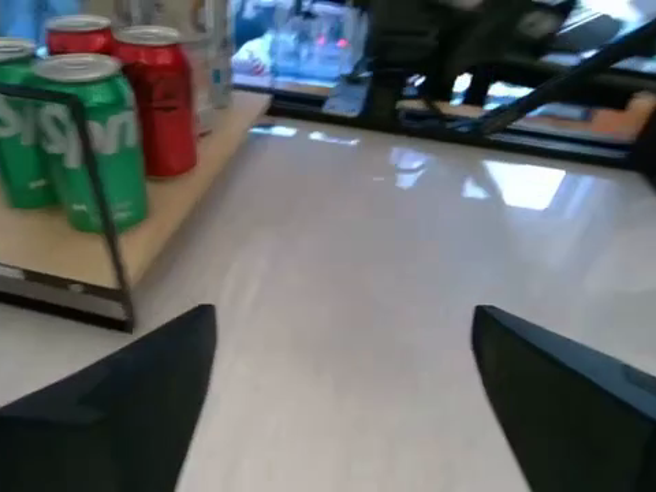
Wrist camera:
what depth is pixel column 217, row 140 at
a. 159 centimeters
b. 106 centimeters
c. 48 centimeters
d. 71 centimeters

c. 48 centimeters

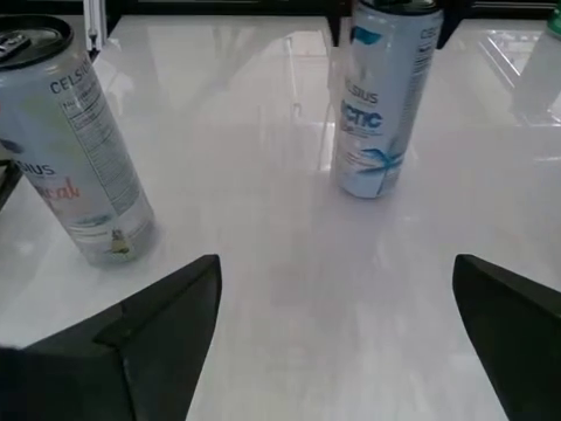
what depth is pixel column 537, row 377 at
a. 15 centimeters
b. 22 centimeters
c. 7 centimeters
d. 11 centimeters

c. 7 centimeters

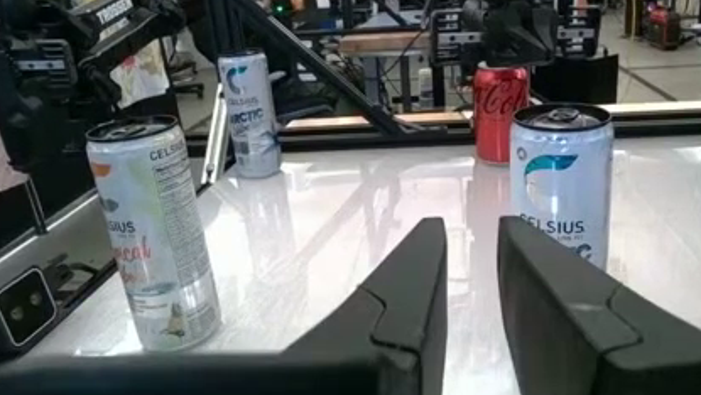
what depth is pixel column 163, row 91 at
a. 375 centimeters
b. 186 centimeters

a. 375 centimeters

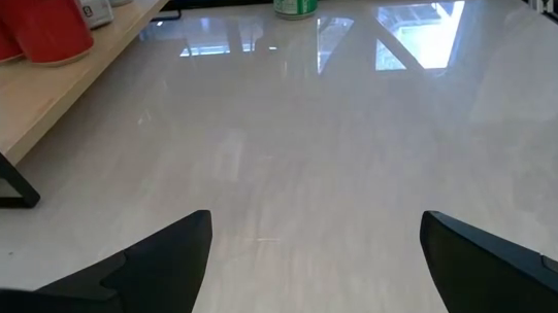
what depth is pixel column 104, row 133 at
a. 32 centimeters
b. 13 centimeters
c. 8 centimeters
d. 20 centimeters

a. 32 centimeters

